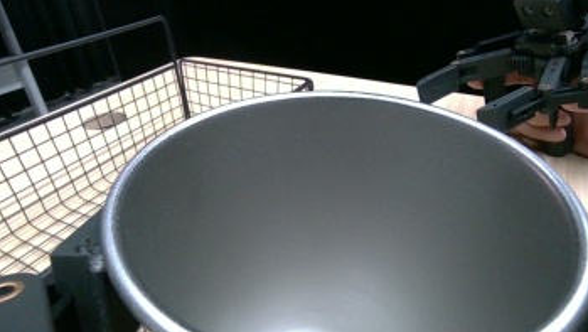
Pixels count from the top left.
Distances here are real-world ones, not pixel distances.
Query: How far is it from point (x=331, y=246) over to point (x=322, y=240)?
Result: Around 0.004 m, point to point.
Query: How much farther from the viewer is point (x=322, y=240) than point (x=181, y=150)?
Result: Around 0.037 m deeper.
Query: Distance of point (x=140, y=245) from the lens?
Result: Close to 0.073 m.
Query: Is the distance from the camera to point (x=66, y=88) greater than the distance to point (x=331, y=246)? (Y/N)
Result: Y
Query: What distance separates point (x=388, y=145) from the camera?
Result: Estimated at 0.107 m.
